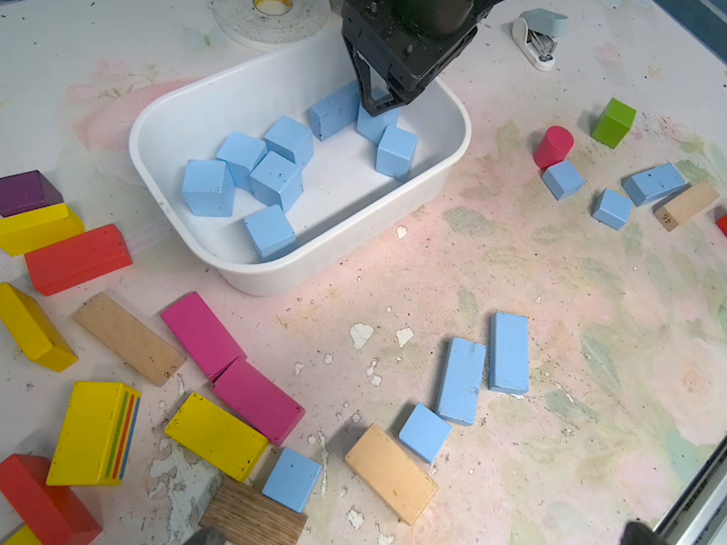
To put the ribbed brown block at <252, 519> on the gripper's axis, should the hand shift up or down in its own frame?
Down.
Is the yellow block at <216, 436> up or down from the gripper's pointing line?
Down.
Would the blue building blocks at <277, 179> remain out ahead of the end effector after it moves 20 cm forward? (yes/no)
Yes.
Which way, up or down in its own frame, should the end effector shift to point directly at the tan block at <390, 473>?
Down.
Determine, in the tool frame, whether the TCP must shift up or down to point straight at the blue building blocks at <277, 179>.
Up.
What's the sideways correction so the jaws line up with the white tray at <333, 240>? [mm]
62 mm left.
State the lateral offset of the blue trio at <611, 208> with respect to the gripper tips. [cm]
19.1 cm right.
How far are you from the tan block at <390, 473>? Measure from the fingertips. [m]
0.174 m.
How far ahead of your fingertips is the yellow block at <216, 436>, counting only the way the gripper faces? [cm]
13.6 cm.
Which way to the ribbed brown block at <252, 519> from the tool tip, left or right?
Left.
